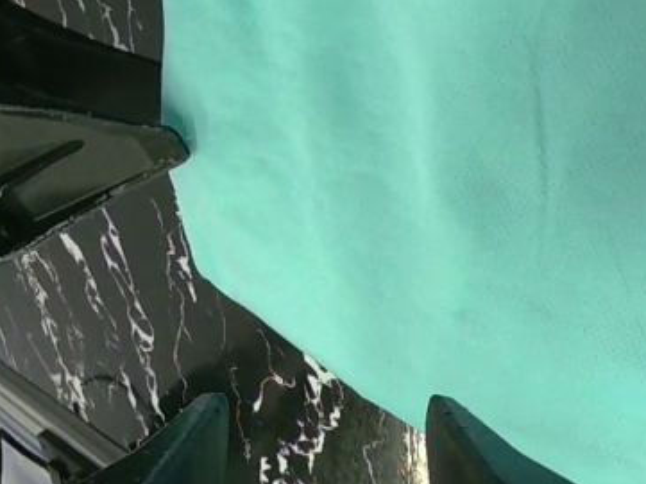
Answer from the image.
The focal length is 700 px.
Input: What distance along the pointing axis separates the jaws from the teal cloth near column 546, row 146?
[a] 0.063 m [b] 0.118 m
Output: [a]
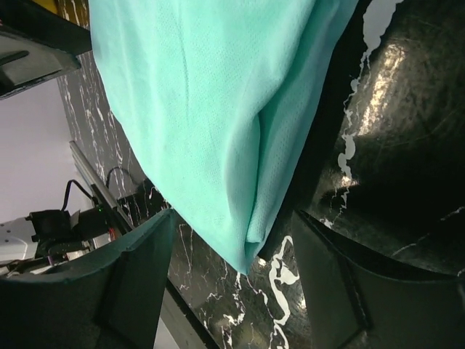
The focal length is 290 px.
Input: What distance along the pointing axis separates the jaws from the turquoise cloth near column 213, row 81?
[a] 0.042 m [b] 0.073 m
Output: [a]
